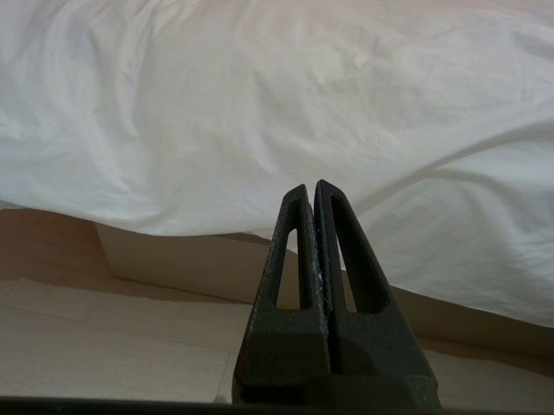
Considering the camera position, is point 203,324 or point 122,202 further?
point 203,324

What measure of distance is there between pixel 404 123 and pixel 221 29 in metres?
0.276

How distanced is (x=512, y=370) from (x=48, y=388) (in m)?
0.980

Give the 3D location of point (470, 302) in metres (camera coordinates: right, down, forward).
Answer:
(0.285, 0.140, 0.553)

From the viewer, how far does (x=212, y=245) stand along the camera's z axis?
30.89 inches

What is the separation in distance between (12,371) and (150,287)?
0.317 meters

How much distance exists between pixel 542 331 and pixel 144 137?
857 millimetres

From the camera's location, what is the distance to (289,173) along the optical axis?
48.9 cm

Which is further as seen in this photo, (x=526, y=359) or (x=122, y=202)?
(x=526, y=359)

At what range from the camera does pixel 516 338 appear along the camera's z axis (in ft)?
2.688

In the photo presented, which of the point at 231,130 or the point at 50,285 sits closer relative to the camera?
the point at 231,130

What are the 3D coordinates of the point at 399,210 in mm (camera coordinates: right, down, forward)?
(155, 4, 481)

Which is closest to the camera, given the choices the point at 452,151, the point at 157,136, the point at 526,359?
the point at 452,151

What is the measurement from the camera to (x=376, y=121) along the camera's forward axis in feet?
1.529

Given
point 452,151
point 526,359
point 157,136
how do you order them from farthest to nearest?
1. point 526,359
2. point 157,136
3. point 452,151

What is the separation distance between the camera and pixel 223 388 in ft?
2.505

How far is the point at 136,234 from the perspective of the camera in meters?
0.813

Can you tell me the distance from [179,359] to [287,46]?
0.659 metres

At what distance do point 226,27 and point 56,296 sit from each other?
0.750 meters

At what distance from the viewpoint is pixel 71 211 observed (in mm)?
511

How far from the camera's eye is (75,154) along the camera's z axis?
496mm

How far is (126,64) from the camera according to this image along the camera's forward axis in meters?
0.516

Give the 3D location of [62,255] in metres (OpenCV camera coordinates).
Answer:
(-0.561, 0.126, 0.986)
